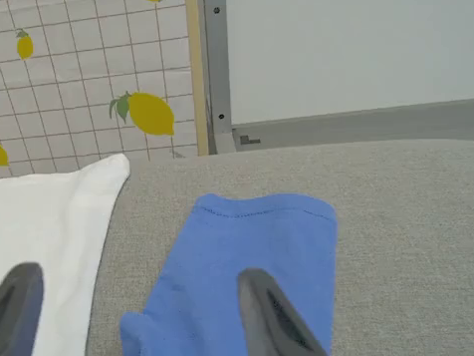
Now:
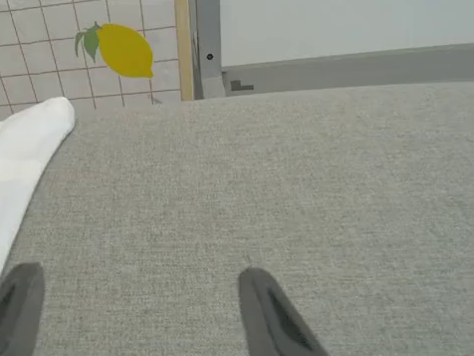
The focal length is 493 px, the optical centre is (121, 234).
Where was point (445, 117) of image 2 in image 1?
[382, 165]
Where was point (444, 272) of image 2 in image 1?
[364, 255]
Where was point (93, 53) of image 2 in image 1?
[124, 116]
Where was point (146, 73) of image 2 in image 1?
[168, 131]
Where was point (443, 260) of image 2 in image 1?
[364, 249]
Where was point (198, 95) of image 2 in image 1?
[212, 148]
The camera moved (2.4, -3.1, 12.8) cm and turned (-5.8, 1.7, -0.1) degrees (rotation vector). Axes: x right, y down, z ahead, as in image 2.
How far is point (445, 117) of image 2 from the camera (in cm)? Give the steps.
Same point in image 1: (382, 165)
Lens distortion: too large to triangulate
Estimated depth ≈ 25.8 cm
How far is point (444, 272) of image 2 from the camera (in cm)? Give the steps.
Same point in image 1: (364, 255)
Lens distortion: small
With the camera's turn undone = (364, 255) rotated by (5.8, -1.7, 0.1) degrees = (346, 206)
Disparity in x = 346 - 444 = -98 px
Pixels from centre = 346 - 121 = 225 px
Depth = (focal length * move right - pixels from centre * move ahead) / disparity = (493 * 2.4 - 225 * 12.8) / (-98) = (1183.2 - 2880) / (-98) = -1696.8 / (-98) = 17.3 cm
